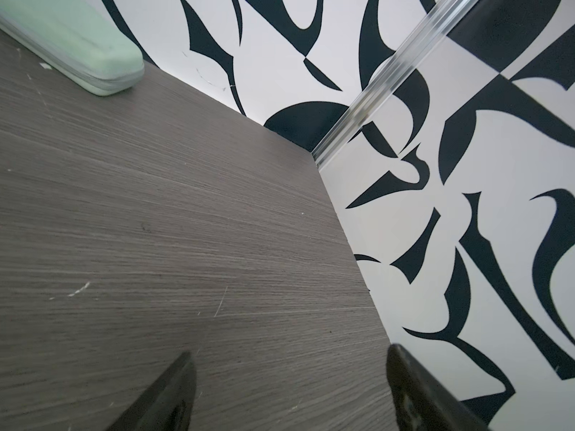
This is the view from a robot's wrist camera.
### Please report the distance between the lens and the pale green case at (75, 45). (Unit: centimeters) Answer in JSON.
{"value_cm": 22.2}

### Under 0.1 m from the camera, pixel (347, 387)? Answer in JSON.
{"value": false}

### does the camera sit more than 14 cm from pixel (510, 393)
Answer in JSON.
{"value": true}

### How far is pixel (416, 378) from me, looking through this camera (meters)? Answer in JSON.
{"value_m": 0.070}

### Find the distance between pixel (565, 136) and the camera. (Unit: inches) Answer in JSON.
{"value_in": 10.4}

